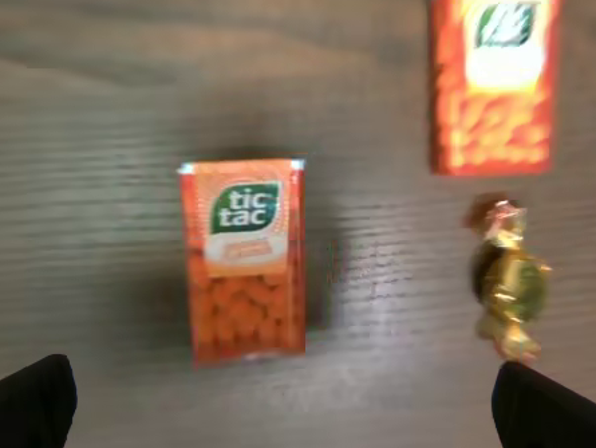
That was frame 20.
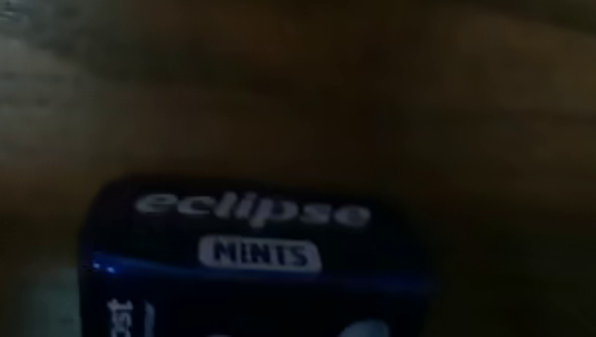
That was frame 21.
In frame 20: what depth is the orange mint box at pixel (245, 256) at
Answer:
Roughly 5.3 in
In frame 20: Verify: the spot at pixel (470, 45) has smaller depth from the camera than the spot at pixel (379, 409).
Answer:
Yes
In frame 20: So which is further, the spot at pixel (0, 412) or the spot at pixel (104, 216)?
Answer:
The spot at pixel (104, 216)
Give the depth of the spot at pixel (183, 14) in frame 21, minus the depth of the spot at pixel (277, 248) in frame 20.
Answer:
-2.3 in
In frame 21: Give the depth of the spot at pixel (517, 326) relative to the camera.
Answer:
Roughly 3.9 in
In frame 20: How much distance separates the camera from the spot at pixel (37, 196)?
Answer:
Roughly 5.4 in
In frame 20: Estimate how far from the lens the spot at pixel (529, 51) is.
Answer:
Roughly 5.7 in
